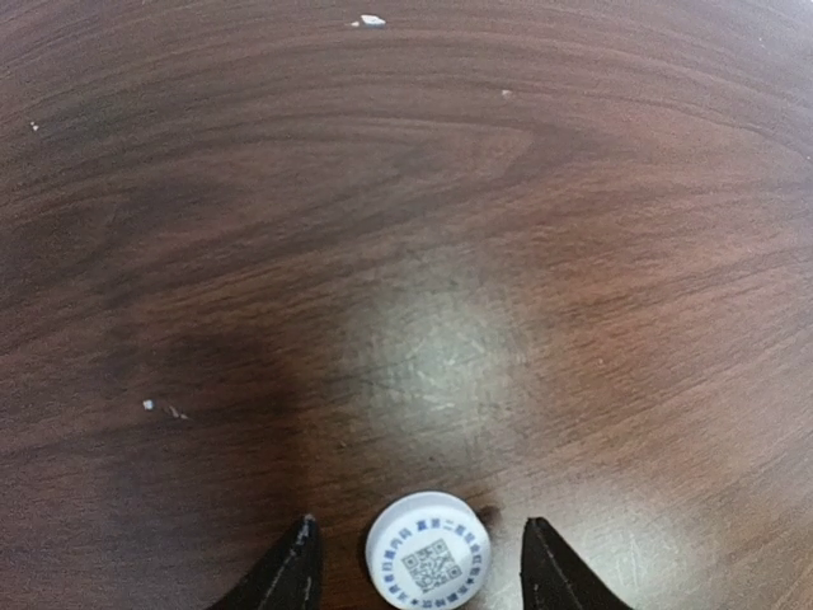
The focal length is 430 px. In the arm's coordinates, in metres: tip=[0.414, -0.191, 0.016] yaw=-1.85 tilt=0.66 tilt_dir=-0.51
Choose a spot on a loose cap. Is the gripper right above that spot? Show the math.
Loose cap: pixel (428, 553)
Going straight down, the gripper lands at: (422, 539)
Error right in the picture ≈ 0.002 m
Error up in the picture ≈ -0.004 m
Picture right, in the arm's axes = (cos(yaw), sin(yaw)) = (cos(-1.85), sin(-1.85)) = (-0.276, -0.961)
Picture up, in the arm's axes = (-sin(yaw), cos(yaw)) = (0.961, -0.276)
Move = error right × picture right + error up × picture up = 0.002 × (-0.276, -0.961) + (-0.004) × (0.961, -0.276) = (-0.004, -0.001) m
Goal = tip + move = (0.414, -0.191) + (-0.004, -0.001) = (0.410, -0.192) m
Length of the move = √((-0.004)² + (-0.001)²) = 0.004 m
Lined up (within 0.02 m)? 0.004 < 0.02, so yes
